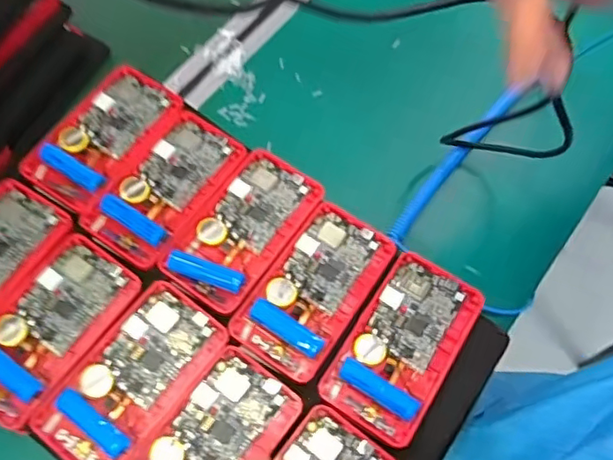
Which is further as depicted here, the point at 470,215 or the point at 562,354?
the point at 562,354

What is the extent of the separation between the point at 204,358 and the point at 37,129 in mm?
257

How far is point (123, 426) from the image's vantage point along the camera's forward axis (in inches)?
12.34

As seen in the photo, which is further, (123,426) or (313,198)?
(313,198)

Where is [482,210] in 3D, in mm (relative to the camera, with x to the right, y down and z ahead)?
(171, -18, 567)

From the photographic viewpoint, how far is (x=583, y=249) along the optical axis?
4.559ft

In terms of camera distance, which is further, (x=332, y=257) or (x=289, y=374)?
(x=332, y=257)

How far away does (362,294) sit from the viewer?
37.2cm

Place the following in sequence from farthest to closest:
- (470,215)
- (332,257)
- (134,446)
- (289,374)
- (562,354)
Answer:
1. (562,354)
2. (470,215)
3. (332,257)
4. (289,374)
5. (134,446)

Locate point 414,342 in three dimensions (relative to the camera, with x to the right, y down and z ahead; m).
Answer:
(0.069, 0.074, 0.363)

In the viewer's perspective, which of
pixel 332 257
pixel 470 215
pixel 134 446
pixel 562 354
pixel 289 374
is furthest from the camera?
pixel 562 354

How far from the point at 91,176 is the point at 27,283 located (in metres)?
0.087

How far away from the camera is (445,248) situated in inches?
23.02

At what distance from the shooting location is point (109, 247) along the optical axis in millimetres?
359

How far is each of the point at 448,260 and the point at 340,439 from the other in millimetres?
302

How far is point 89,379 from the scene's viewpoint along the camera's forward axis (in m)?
0.320

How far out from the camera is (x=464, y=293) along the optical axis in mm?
384

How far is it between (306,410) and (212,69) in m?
0.316

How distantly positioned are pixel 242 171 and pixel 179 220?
61 millimetres

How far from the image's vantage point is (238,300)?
35.6cm

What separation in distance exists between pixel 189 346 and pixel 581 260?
127.9 centimetres

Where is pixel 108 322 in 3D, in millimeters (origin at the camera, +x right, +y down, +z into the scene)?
(-127, 60, 337)

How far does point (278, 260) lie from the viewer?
375 mm
